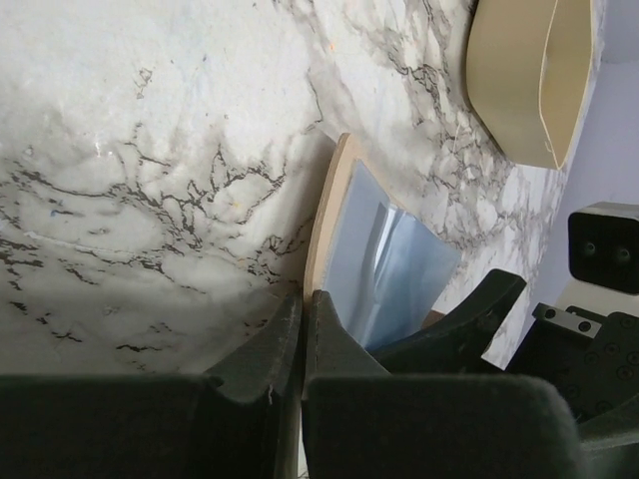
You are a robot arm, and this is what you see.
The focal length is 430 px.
what is distance of point (291, 89) to the camera
5.4 inches

what is distance of point (584, 212) to the camera
9.0 inches

what is distance of point (18, 74) to the camera
3.1 inches

